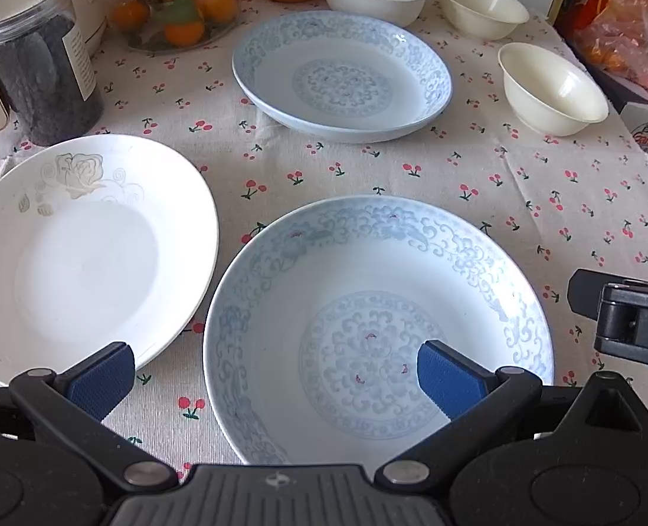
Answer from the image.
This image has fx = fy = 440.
How far is the surface at (457, 367) from where the picture was taken (mm)? Answer in JSON. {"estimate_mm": 120}
How far is the surface at (446, 131) from where the picture was taken (mm)? Answer in JSON. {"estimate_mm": 325}
How far is the cream bowl near (480, 3) from where the picture was taken (mm)? Answer in JSON. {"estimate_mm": 430}
How far is the white rose-pattern plate near (79, 248) from where the picture was taken (mm)? Answer in JSON. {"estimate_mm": 233}
How far is the surface at (395, 176) from where the picture was taken (mm)? Answer in JSON. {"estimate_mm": 292}
